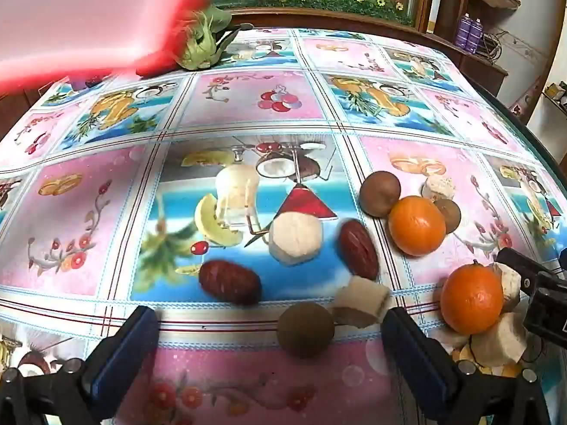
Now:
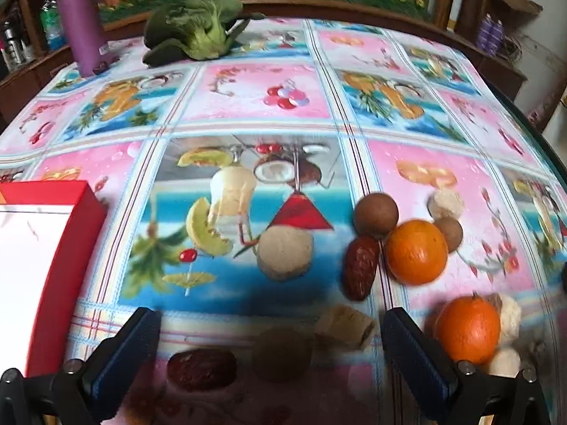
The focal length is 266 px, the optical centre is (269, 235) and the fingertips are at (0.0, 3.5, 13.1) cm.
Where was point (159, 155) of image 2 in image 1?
[162, 157]
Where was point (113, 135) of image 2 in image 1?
[113, 142]
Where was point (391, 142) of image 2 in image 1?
[382, 137]
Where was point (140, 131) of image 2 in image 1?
[140, 137]
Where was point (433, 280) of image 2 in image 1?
[435, 252]
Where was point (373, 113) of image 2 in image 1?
[362, 112]
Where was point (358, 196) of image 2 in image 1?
[356, 185]
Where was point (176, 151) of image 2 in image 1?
[179, 153]
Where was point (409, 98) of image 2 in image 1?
[395, 97]
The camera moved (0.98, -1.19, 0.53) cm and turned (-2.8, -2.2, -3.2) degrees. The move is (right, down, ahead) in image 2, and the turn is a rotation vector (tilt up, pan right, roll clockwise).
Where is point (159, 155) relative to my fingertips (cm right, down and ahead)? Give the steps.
Same point in image 1: (162, 157)
Lens distortion: large, but it mostly cancels out here
With the camera's turn undone = (162, 157) rotated by (2.8, 2.2, 3.2) degrees = (177, 138)
Parallax in x = 177 - 159 = 18 px
Pixels from centre = 177 - 269 = -92 px
Depth = (focal length · move right - pixels from centre · move ahead) / parallax = (266 · 0.98 - (-92) · 0.53) / 18 = (260.68 - (-48.76)) / 18 = 309.44 / 18 = 17.2 cm
Right of the camera ≈ -7.8 cm
Down from the camera ≈ -5.7 cm
Offset = (right, down, depth) - fingertips = (-7.8, -5.7, 17.2) - (0.0, 3.5, 13.1) = (-7.8, -9.2, 4.1) cm
If I closed now, would that point be between the fingertips? no
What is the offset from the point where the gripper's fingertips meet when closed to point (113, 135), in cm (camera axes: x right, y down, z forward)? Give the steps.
Same point in image 1: (113, 142)
Lens distortion: too large to triangulate
Depth ≈ 18.3 cm
Right of the camera ≈ -13.0 cm
Down from the camera ≈ -8.4 cm
Offset = (right, down, depth) - fingertips = (-13.0, -8.4, 18.3) - (0.0, 3.5, 13.1) = (-13.0, -11.9, 5.2) cm
If I closed now, would that point be between the fingertips? no
